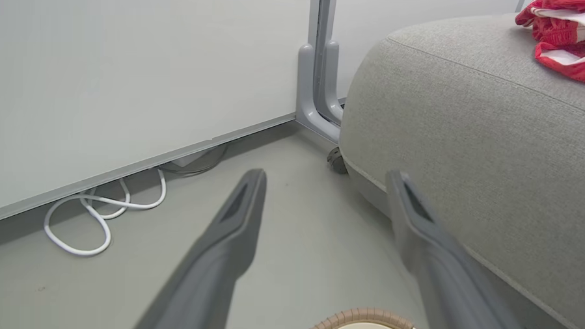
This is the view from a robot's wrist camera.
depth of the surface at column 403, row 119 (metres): 0.417
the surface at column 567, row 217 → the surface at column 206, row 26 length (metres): 0.568
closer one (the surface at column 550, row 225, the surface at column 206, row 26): surface at column 550, row 225
